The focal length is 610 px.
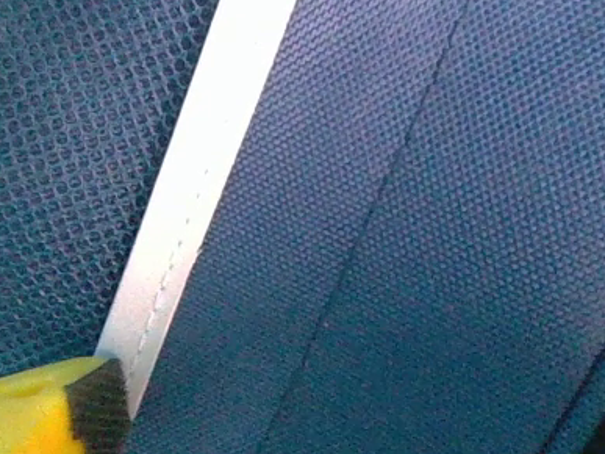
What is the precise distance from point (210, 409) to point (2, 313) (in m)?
0.037

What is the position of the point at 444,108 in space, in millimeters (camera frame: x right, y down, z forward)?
(18, -15, 76)

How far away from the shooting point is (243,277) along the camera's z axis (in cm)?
8.8

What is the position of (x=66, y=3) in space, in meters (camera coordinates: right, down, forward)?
(-0.034, -0.032, 0.087)

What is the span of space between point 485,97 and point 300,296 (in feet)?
0.120

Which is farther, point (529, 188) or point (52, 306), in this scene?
point (52, 306)

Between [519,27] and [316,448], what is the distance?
0.066m

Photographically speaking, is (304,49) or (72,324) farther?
(72,324)

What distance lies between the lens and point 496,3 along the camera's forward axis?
0.234ft

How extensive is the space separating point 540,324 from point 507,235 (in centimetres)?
1.3

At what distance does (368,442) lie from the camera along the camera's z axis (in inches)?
3.58

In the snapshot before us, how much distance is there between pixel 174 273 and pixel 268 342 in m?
0.017

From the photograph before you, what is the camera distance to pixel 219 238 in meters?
0.088

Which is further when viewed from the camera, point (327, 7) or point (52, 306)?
point (52, 306)

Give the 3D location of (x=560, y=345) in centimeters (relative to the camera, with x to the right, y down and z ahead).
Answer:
(3.3, 1.5, 7.9)

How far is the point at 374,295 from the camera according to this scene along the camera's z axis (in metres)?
0.083

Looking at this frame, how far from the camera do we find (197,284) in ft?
0.299

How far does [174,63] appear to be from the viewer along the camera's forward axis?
0.090 m

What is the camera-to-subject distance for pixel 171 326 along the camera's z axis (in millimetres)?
95

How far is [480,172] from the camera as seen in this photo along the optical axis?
0.249ft

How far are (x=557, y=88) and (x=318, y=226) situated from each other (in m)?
0.035
